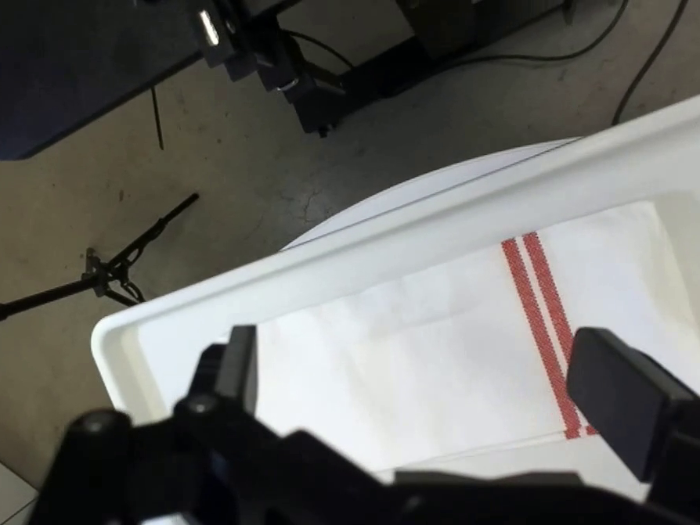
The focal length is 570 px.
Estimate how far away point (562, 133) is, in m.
1.055
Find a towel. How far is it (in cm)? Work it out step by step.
Position in the image: (415, 368)
Edge pixels: (443, 263), (502, 448)
Span in pixels = √((502 - 443)² + (448 - 263)²) = 194 px
Actual span ≈ 15.0 cm
Distance = focal length × actual span / span in pixels = 570 × 15.0 / 194 = 44.1 cm
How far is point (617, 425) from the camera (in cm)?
13.7
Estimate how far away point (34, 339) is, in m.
1.555
